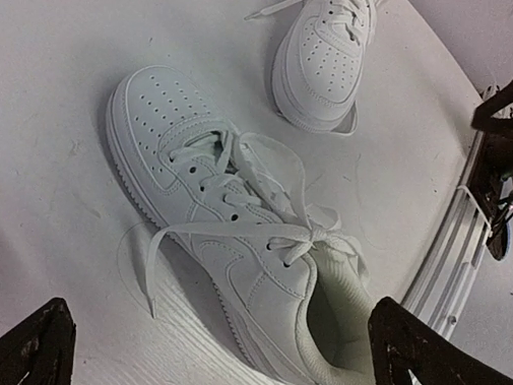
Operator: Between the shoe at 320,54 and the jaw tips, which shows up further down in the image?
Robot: the jaw tips
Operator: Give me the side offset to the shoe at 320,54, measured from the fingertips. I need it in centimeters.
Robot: right by 8.8
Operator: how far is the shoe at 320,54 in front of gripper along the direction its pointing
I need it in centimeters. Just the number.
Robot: 25.2
